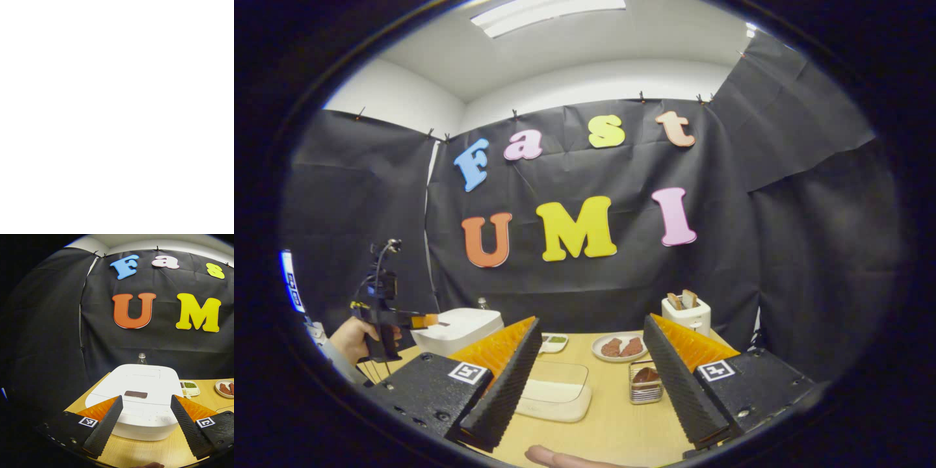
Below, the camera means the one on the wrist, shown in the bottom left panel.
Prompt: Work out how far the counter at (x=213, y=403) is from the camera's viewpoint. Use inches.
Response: The camera sees the counter at (x=213, y=403) at a depth of 9.8 in.

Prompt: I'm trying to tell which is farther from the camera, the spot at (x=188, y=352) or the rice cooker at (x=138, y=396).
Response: Of the spot at (x=188, y=352) and the rice cooker at (x=138, y=396), the one farther from the camera is the spot at (x=188, y=352).

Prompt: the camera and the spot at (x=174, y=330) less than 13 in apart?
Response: no

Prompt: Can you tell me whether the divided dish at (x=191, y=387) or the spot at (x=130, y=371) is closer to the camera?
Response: Looking at the divided dish at (x=191, y=387) and the spot at (x=130, y=371), the camera sits closer to the spot at (x=130, y=371).

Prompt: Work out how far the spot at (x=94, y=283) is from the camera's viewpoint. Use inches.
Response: The spot at (x=94, y=283) is at a depth of 29.1 in.

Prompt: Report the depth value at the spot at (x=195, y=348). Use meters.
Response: The spot at (x=195, y=348) has a depth from the camera of 0.557 m.

